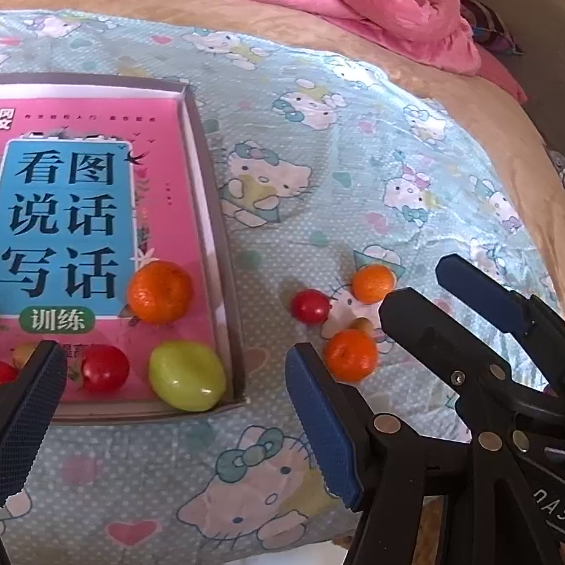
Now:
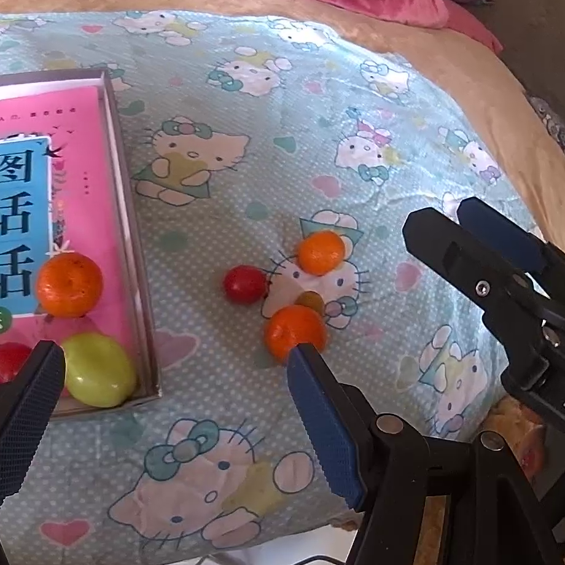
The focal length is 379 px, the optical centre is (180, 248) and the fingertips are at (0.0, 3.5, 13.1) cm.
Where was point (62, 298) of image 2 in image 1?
[158, 305]
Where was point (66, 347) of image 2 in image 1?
[162, 352]
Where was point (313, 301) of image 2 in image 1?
[365, 327]
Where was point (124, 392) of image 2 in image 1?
[217, 398]
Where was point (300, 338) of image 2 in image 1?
[358, 359]
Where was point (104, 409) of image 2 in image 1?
[189, 414]
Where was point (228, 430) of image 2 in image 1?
[291, 437]
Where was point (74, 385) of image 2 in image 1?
[167, 389]
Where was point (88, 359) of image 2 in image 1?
[185, 365]
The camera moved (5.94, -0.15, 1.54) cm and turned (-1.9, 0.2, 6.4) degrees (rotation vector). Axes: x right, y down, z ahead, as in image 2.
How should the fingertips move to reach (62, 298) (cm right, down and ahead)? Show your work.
Same point in image 1: (158, 305)
Lens distortion: small
Corrected for the turn = (158, 305) rotated by (1.9, -0.2, -6.4) degrees = (163, 294)
Shift in x = 163 - 62 = 101 px
Pixels from centre = 163 - 180 = -17 px
Depth = (focal length · move right - pixels from centre · move ahead) / shift = (379 · 5.94 - (-17) · 1.54) / 101 = (2251.26 - (-26.18)) / 101 = 2277.44 / 101 = 22.5 cm
Right of the camera ≈ -7.3 cm
Down from the camera ≈ 3.1 cm
Offset = (right, down, depth) - fingertips = (-7.3, 3.1, 22.5) - (0.0, 3.5, 13.1) = (-7.3, -0.4, 9.4) cm
Between the fingers? no
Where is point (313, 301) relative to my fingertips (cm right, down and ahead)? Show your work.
Same point in image 1: (365, 327)
Lens distortion: too large to triangulate
Depth by eye ≈ 27.2 cm
Right of the camera ≈ 10.1 cm
Down from the camera ≈ 4.0 cm
Offset = (right, down, depth) - fingertips = (10.1, 4.0, 27.2) - (0.0, 3.5, 13.1) = (10.1, 0.5, 14.1) cm
Between the fingers? no
